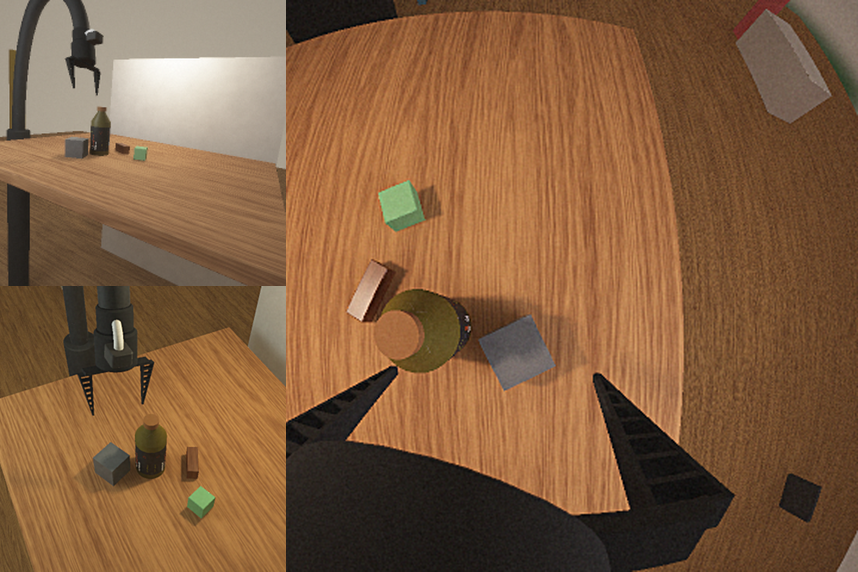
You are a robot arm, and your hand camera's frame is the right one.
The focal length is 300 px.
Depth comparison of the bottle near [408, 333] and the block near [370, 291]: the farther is the block.
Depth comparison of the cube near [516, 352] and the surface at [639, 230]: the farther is the surface at [639, 230].
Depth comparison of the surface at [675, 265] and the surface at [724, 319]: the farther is the surface at [724, 319].
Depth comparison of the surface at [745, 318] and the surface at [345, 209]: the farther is the surface at [745, 318].
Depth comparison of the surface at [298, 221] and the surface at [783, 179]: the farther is the surface at [783, 179].
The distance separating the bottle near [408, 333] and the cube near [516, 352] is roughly 12.6 centimeters.
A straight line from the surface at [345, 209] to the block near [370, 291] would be 12.4 centimeters long.
